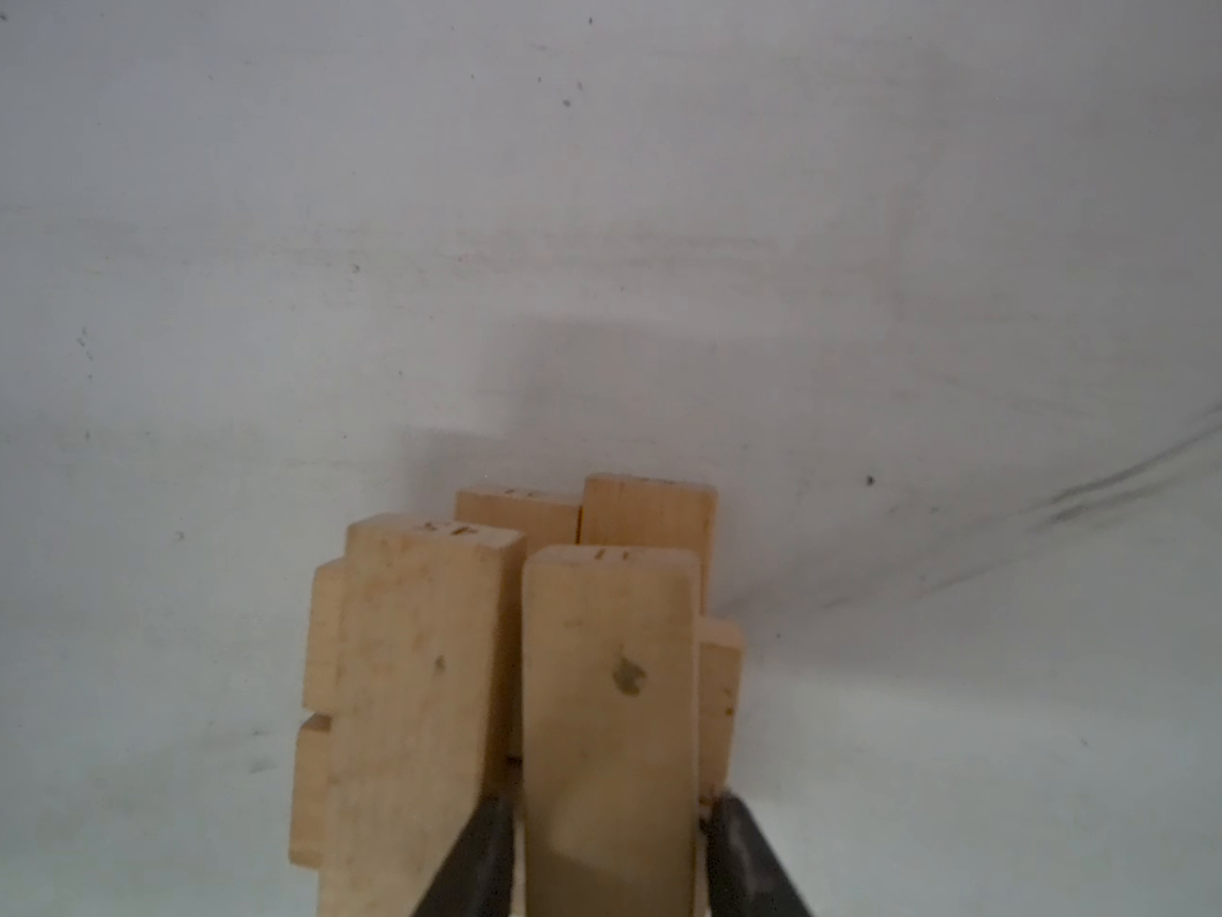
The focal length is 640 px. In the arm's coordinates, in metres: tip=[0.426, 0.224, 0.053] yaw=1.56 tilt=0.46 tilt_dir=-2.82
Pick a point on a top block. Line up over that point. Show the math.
Top block: at (608, 679)
Going straight down, the gripper lands at: (600, 833)
Offset right in the picture ≈ 0.003 m
Offset up in the picture ≈ 0.024 m
Picture right, in the arm's axes = (cos(yaw), sin(yaw)) = (cos(1.56), sin(1.56)) = (0.011, 1.000)
Picture up, in the arm's axes = (-sin(yaw), cos(yaw)) = (-1.000, 0.011)
Move = offset right × picture right + offset up × picture up = 0.003 × (0.011, 1.000) + 0.024 × (-1.000, 0.011) = (-0.024, 0.003) m
Goal = tip + move = (0.426, 0.224) + (-0.024, 0.003) = (0.402, 0.227) m
Length of the move = √((-0.024)² + 0.003²) = 0.024 m
Already lined up (within 0.02 m)? 0.024 ≥ 0.02, so no
